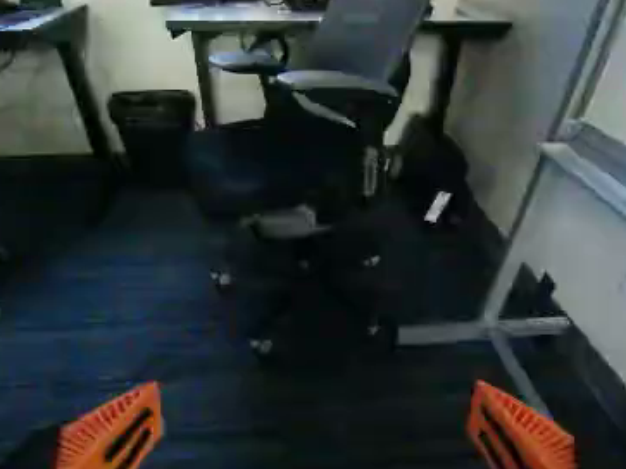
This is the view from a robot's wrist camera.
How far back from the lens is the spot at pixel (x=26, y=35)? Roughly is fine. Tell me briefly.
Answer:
1.4 m.
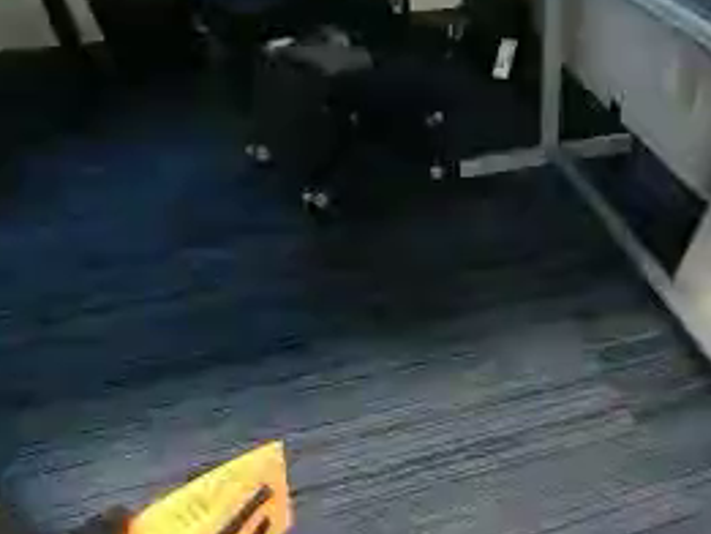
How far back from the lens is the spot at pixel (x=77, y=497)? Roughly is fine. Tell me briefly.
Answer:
1.3 m.
